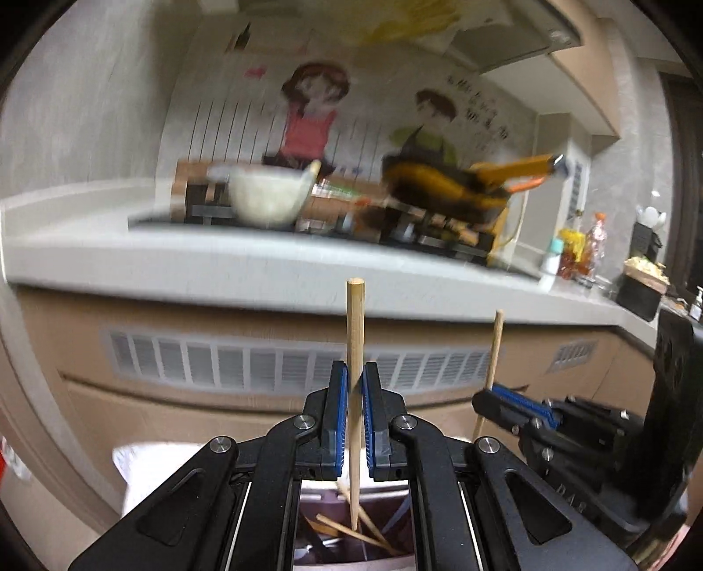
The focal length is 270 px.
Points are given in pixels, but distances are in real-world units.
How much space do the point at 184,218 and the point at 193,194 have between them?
84mm

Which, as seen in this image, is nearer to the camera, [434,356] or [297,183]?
[297,183]

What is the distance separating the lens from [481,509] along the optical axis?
0.05 m

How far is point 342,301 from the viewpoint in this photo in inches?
10.00

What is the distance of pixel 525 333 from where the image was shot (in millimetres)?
389

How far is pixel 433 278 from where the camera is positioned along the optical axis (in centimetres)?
26.9

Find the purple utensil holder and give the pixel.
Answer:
(352,554)

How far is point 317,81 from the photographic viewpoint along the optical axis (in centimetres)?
61.5

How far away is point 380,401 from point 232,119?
834mm

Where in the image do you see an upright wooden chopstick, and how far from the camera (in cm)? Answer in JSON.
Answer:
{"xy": [354, 352], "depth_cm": 11.8}

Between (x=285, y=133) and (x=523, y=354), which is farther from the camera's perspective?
(x=285, y=133)

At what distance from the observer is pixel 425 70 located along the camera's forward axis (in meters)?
0.66

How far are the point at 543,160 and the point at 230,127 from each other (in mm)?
771

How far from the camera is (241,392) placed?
0.29 meters

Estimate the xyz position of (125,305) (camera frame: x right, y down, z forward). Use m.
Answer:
(-0.248, 0.010, 0.218)

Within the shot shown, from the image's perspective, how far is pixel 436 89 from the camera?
0.69 m

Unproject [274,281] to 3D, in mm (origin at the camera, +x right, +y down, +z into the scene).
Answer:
(-68, -14, 230)

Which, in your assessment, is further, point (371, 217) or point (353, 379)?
point (371, 217)

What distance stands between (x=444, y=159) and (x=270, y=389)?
0.88 meters
